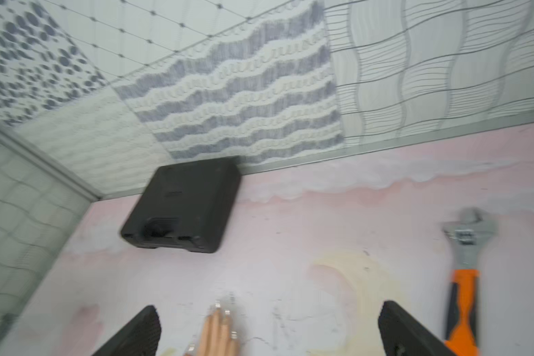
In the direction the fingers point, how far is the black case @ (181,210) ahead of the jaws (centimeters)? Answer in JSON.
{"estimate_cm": 32.0}
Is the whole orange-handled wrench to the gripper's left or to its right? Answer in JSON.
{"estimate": "right"}
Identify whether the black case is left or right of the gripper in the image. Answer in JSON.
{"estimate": "left"}
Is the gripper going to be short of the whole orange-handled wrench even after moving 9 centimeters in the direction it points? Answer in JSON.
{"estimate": true}
